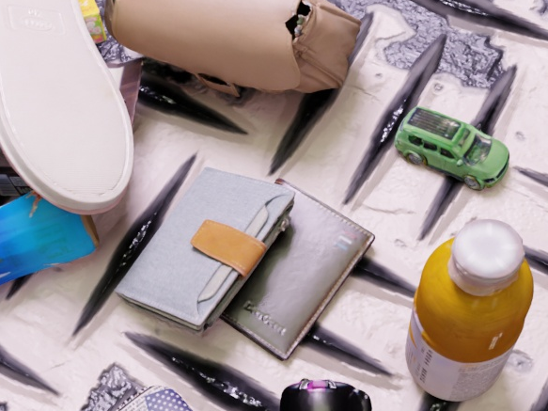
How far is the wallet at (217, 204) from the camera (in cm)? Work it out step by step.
Edge pixels: (255, 178), (160, 317)
Physical size ≈ 12.7 cm
Apparent size = √((255 - 160)² + (317 - 178)²) = 168 px
Focal length ≈ 860 px
Depth = focal length · physical size / apparent size = 860 · 12.7 / 168 = 65.0 cm
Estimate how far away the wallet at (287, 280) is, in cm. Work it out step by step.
Edge pixels: (330, 207), (245, 335)
Physical size ≈ 11.9 cm
Apparent size = √((330 - 245)² + (335 - 207)²) = 154 px
Depth = focal length · physical size / apparent size = 860 · 11.9 / 154 = 66.5 cm
